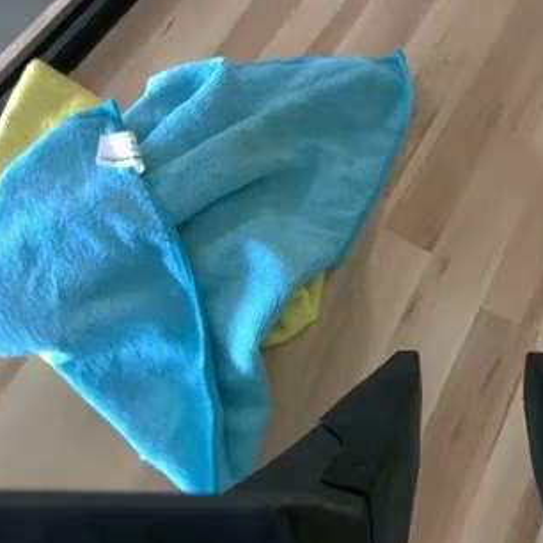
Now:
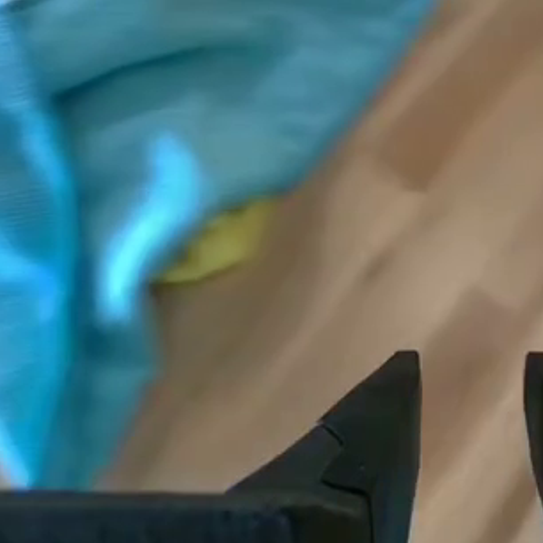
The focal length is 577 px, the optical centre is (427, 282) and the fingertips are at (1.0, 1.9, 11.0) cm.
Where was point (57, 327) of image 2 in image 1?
[202, 387]
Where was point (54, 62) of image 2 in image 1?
[174, 205]
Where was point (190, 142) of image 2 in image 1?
[269, 243]
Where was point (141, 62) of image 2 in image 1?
[227, 194]
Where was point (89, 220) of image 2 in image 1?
[210, 309]
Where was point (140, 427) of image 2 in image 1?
[264, 454]
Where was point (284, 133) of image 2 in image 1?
[329, 225]
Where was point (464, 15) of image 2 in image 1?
[433, 118]
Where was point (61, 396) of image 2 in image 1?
[213, 435]
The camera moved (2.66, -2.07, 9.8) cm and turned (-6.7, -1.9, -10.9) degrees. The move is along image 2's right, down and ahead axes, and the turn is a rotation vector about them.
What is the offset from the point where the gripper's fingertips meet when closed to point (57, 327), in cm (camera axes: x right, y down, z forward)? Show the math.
Match in image 1: (202, 387)
Lens distortion: small
Corrected for the turn = (202, 387) rotated by (6.7, 1.9, 10.9) degrees = (217, 277)
Parallax in x = 217 - 57 = 160 px
Pixels from centre = 217 - 427 = -210 px
Depth = (focal length * move right - pixels from centre * move ahead) / parallax = (577 * 2.66 - (-210) * 9.8) / 160 = (1534.82 - (-2058)) / 160 = 3592.82 / 160 = 22.5 cm
Right of the camera = (x - centre x) * depth / focal length = (57 - 427) * 22.5 / 577 = -14.4 cm
Down from the camera = (y - centre y) * depth / focal length = (327 - 282) * 22.5 / 577 = 1.8 cm
From the fingertips = (right, down, depth) - fingertips = (-14.4, 1.8, 22.5) - (1.0, 1.9, 11.0) = (-15.4, -0.1, 11.5) cm
Between the fingers? no
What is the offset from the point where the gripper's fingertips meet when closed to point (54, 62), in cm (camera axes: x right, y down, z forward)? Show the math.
Match in image 1: (174, 205)
Lens distortion: small
Corrected for the turn = (174, 205) rotated by (6.7, 1.9, 10.9) degrees = (216, 91)
Parallax in x = 216 - 54 = 162 px
Pixels from centre = 216 - 427 = -211 px
Depth = (focal length * move right - pixels from centre * move ahead) / parallax = (577 * 2.66 - (-211) * 9.8) / 162 = (1534.82 - (-2067.8)) / 162 = 3602.62 / 162 = 22.2 cm
Right of the camera ~ -14.6 cm
Down from the camera ~ -8.6 cm
From the fingertips = (right, down, depth) - fingertips = (-14.6, -8.6, 22.2) - (1.0, 1.9, 11.0) = (-15.6, -10.5, 11.2) cm
Between the fingers? no
